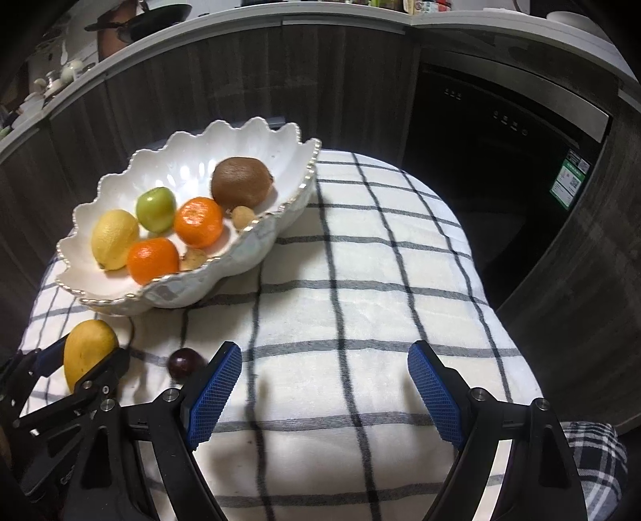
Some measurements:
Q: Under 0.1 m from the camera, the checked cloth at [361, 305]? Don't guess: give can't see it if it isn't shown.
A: no
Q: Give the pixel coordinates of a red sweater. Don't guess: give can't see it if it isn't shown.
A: can't see it
